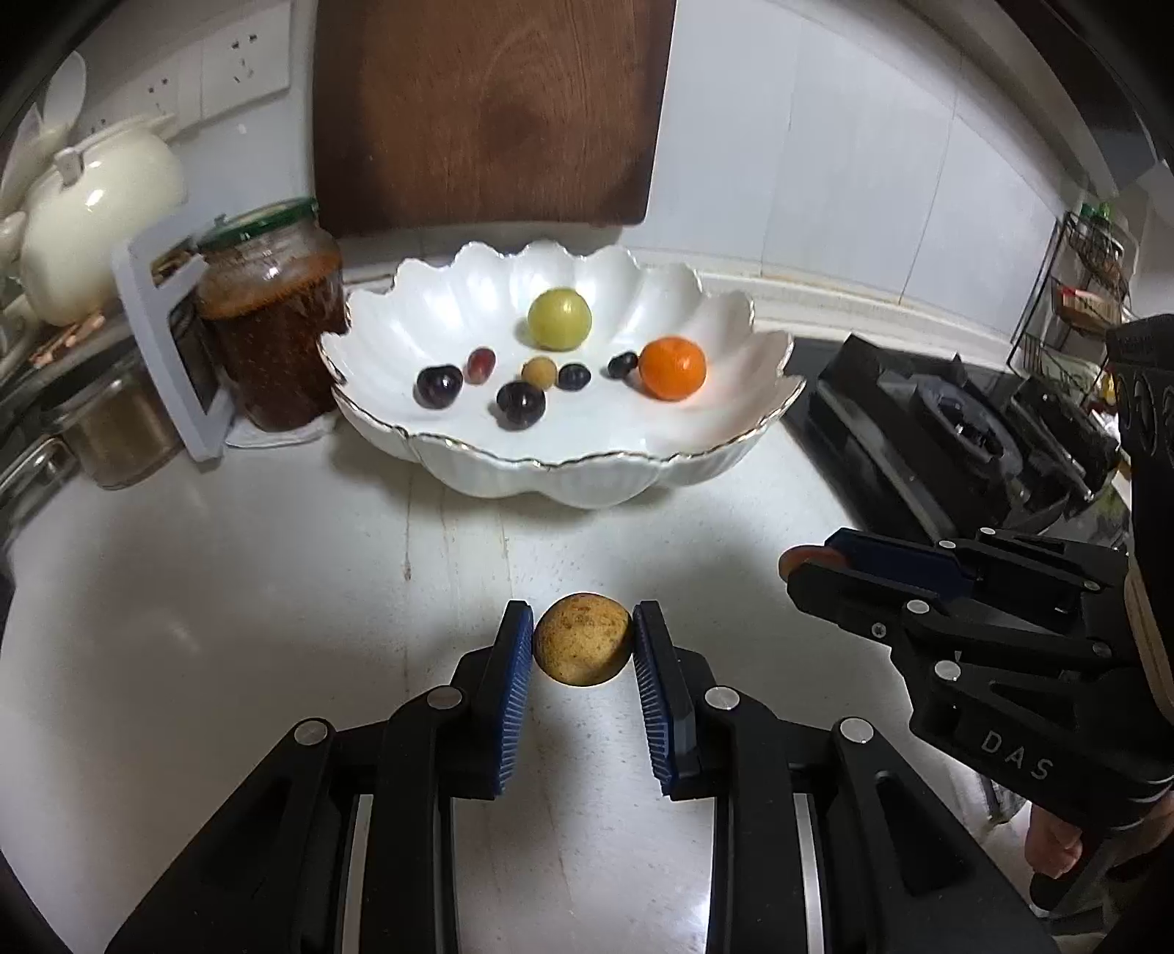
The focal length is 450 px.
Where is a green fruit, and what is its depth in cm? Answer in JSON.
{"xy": [560, 316], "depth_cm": 30.5}
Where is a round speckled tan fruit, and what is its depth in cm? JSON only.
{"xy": [580, 637], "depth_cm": 10.9}
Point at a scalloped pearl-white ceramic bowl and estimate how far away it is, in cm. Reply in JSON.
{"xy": [715, 428], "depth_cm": 25.8}
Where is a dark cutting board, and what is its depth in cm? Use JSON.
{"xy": [527, 127], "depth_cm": 24.9}
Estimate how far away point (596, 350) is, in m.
0.33
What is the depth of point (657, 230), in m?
0.36
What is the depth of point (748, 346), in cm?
28.1
